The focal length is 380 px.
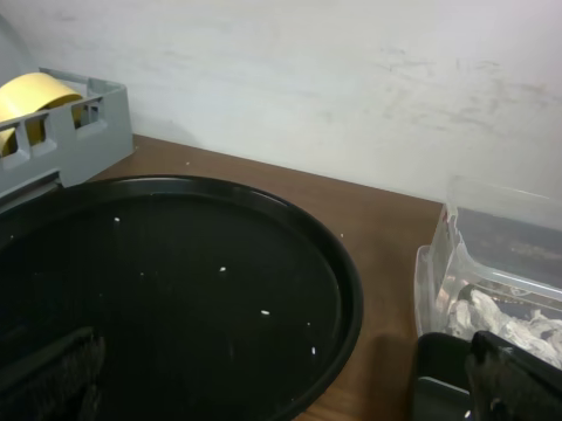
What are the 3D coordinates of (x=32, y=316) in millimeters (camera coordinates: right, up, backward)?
(-198, -84, -302)

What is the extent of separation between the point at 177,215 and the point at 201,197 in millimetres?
54

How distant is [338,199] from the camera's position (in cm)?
56.6

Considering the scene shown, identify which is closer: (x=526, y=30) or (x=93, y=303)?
(x=93, y=303)

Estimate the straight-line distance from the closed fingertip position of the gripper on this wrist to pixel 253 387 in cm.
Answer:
20.2

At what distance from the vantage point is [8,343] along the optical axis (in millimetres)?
278

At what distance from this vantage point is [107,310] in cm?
31.7

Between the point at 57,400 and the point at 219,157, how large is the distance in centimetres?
58.2

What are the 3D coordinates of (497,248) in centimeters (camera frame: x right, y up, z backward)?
(24.6, -4.3, -42.9)

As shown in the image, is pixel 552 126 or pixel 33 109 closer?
pixel 33 109

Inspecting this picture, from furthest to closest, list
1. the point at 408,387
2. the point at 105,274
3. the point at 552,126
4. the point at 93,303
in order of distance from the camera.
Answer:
the point at 552,126
the point at 105,274
the point at 93,303
the point at 408,387

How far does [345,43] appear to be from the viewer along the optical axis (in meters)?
0.539

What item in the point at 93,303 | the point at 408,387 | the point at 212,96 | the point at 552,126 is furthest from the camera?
the point at 212,96

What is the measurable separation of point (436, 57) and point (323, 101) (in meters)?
0.167

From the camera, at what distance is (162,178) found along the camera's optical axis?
49.6 centimetres

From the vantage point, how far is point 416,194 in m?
0.614

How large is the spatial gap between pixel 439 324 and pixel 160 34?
1.857 feet

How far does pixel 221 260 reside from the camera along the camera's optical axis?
1.293ft

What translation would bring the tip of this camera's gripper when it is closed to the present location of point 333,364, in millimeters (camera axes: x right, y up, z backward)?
(37, -77, -180)

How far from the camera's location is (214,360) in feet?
0.947

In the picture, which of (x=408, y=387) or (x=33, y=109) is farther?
(x=33, y=109)

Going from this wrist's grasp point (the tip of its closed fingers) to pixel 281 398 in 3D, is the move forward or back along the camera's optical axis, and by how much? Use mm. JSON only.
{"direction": "forward", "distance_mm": 173}

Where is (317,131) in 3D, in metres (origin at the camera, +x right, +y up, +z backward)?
(0.059, 0.126, -0.606)

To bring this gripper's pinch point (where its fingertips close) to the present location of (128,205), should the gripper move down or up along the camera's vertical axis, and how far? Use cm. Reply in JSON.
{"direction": "up", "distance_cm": 4.1}

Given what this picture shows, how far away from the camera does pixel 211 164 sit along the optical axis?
614mm

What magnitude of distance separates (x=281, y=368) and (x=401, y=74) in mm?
438

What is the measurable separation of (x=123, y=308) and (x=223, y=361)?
0.101 metres
